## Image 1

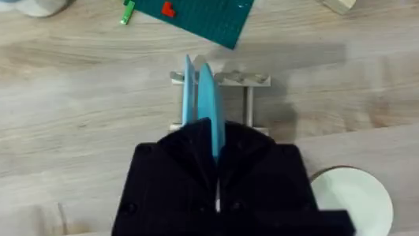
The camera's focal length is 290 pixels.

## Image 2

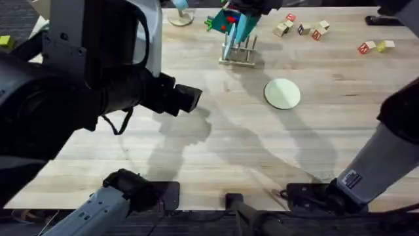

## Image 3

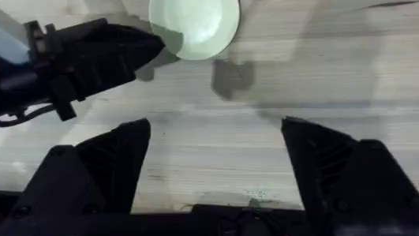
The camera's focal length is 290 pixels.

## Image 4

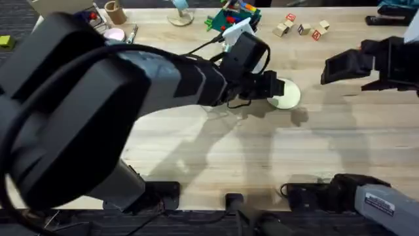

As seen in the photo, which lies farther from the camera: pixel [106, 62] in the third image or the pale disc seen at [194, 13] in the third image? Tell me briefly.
That's the pale disc seen at [194, 13] in the third image.
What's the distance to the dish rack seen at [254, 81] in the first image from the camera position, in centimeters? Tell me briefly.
Its depth is about 36.1 cm.
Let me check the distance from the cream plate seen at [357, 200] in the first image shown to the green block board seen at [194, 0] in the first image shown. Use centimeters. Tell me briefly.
33.4 cm
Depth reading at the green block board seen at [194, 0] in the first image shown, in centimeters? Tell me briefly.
Around 37.5 cm.
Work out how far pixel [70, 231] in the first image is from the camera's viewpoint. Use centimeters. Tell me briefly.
Looks like 40.7 cm.
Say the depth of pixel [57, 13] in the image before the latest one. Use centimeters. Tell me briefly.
Approximately 39.4 cm.
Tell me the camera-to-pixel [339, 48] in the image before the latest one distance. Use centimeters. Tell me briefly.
That's 34.0 cm.
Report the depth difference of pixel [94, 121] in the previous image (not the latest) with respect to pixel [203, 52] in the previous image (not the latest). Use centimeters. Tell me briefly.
Roughly 7.5 cm farther from the camera.
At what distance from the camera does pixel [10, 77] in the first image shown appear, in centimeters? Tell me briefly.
Maybe 40.4 cm.
